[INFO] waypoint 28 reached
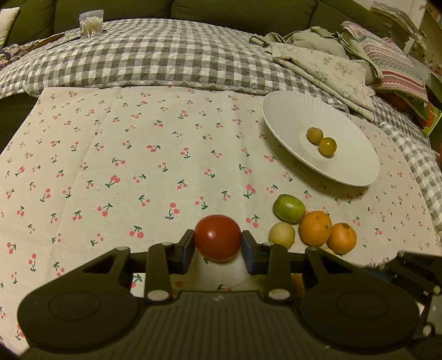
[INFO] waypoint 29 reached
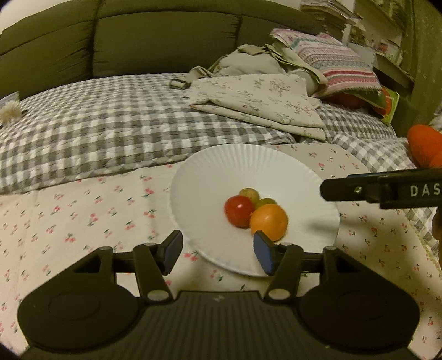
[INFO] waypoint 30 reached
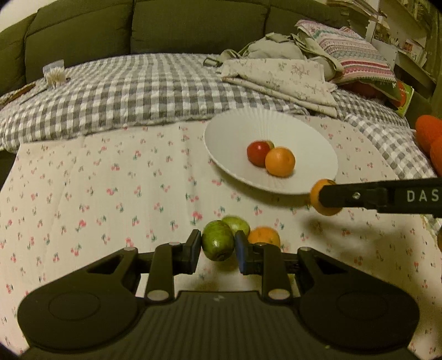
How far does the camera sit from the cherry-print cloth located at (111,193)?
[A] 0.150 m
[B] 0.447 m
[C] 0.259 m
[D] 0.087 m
C
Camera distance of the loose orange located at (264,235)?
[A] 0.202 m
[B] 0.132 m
A
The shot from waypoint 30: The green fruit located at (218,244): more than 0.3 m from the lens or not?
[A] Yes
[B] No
B
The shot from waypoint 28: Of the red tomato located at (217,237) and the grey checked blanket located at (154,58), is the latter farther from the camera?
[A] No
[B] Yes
B
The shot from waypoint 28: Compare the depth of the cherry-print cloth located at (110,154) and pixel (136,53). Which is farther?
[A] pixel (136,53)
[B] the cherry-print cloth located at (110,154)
A
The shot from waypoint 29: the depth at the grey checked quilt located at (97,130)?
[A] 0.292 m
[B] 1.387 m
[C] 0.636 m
A
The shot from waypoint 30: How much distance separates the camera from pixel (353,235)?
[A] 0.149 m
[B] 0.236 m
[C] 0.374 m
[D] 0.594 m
B
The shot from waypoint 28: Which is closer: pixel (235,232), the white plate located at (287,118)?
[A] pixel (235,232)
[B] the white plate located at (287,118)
A
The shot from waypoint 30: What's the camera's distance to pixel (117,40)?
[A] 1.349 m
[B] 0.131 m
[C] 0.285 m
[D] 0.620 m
D
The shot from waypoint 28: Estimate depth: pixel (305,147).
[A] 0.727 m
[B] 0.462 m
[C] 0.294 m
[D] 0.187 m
C
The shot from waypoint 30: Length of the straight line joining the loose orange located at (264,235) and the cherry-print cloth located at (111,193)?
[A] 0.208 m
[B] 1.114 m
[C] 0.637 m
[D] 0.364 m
A
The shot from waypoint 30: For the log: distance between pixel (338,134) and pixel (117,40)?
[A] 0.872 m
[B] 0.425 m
A
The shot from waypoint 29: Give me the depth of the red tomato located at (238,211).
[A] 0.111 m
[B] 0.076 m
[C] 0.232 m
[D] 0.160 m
C
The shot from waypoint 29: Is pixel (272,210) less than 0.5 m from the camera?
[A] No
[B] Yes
B
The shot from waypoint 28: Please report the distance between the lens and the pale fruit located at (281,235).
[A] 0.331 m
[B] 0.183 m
B
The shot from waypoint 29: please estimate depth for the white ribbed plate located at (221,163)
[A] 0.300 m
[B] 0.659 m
A
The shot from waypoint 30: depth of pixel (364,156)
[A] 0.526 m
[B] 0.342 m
B
